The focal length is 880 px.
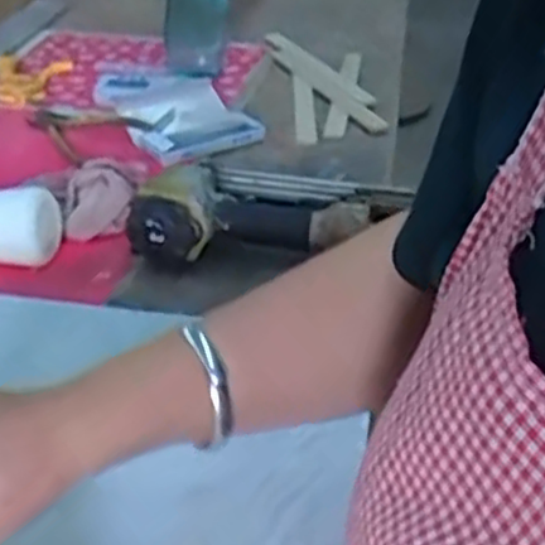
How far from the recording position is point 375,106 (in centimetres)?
103.5

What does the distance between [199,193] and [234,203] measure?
0.041 meters

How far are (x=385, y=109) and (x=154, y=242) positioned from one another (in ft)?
1.421

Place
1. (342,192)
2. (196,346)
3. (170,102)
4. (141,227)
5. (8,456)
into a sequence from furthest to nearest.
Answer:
(170,102) → (342,192) → (141,227) → (196,346) → (8,456)

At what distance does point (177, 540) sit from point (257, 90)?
70.3cm

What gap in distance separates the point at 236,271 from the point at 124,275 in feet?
0.309

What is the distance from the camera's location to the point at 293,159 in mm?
919

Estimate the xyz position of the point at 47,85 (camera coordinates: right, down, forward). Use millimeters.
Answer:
(-279, -232, 1084)

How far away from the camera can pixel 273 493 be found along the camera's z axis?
51.0 cm

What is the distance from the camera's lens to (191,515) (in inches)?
19.48

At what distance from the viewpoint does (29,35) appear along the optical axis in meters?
1.267

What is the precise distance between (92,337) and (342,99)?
53.0cm

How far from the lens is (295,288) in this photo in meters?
0.422

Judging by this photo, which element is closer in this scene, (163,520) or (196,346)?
(196,346)

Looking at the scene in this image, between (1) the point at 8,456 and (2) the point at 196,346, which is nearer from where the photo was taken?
(1) the point at 8,456

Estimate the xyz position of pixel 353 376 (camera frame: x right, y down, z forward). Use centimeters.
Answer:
(3.8, 4.8, 41.0)

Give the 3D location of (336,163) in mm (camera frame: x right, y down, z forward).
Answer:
(66, -113, 908)

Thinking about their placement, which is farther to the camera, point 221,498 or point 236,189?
point 236,189

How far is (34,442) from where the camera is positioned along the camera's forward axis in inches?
14.52

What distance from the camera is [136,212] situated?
70.4 cm

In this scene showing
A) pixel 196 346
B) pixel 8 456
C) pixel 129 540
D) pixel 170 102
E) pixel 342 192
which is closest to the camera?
pixel 8 456

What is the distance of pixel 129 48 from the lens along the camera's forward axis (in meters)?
1.200
